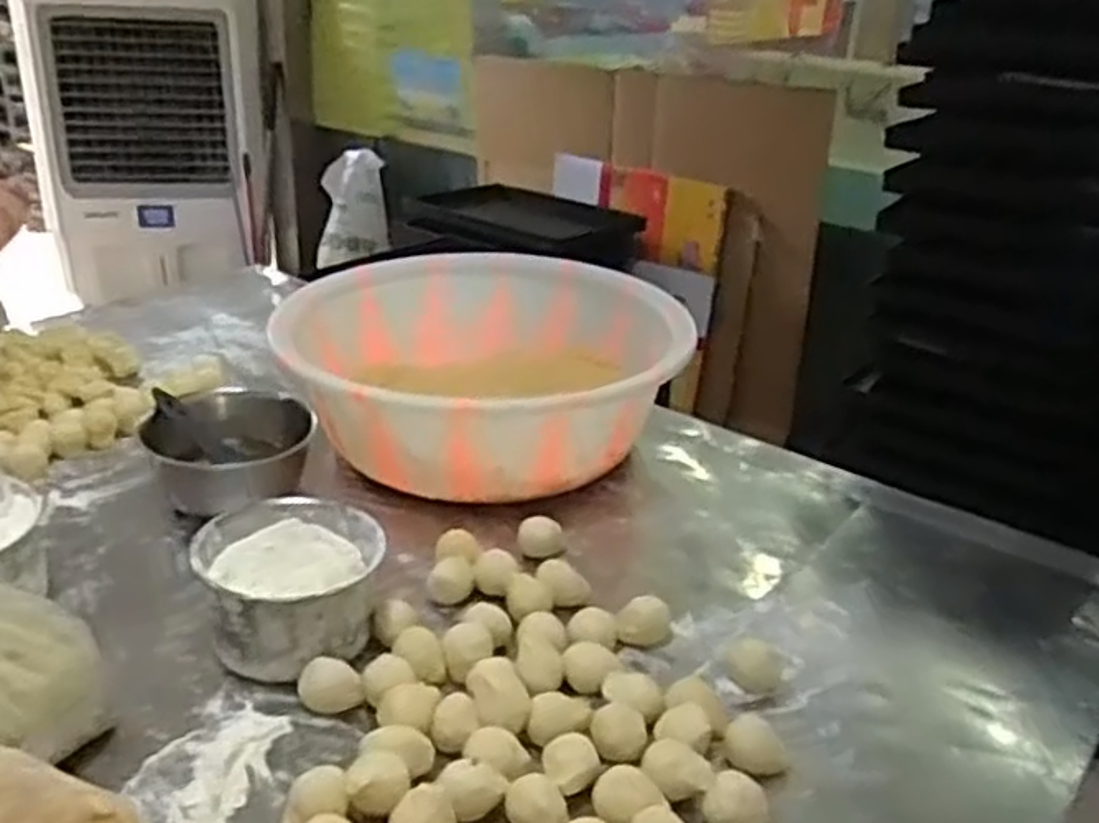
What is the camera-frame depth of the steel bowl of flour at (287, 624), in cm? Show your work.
Edges: (188, 557), (385, 557)
Actual size parallel to the image plane ≈ 16.7 cm
Size in the image = 385 − 188 = 197 px
Focal length ≈ 990 px
Distance = focal length × actual size ÷ size in the image = 990 × 16.7 ÷ 197 = 83.9 cm
